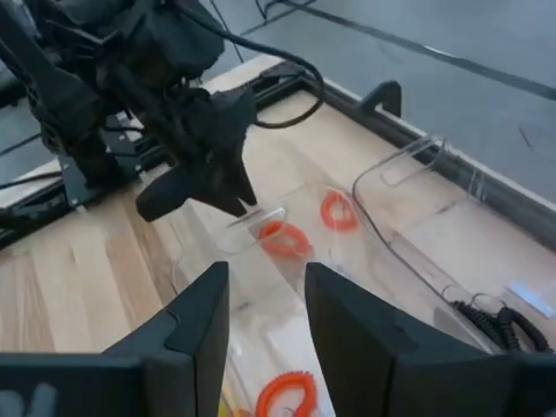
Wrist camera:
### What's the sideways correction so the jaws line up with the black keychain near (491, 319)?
Right by 20.7 centimeters.

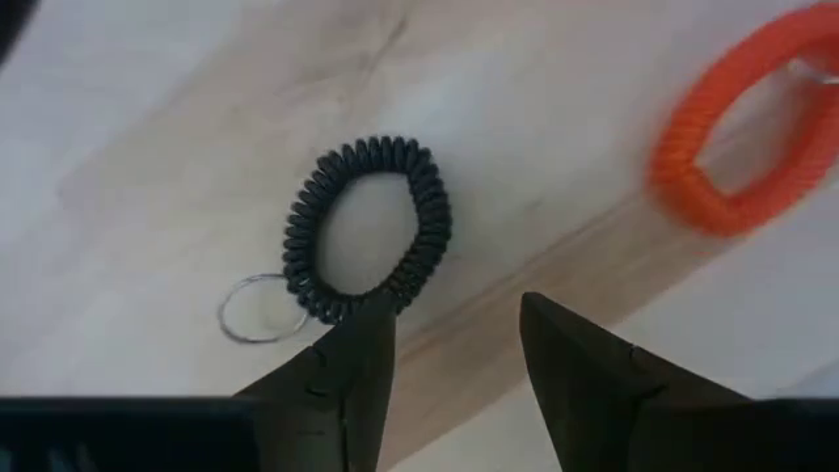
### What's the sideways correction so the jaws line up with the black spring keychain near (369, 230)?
Left by 2.5 centimeters.

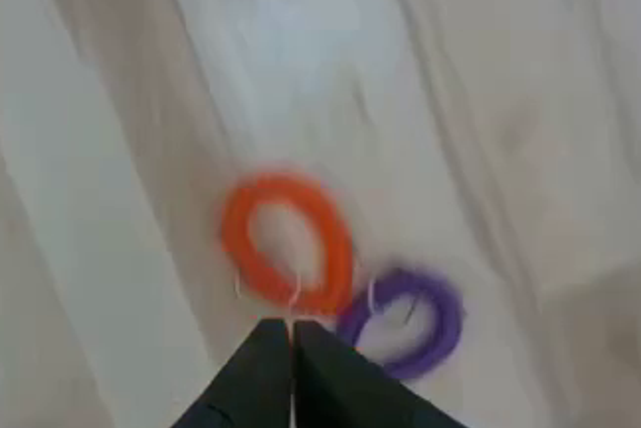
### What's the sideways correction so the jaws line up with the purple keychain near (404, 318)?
Right by 5.7 centimeters.

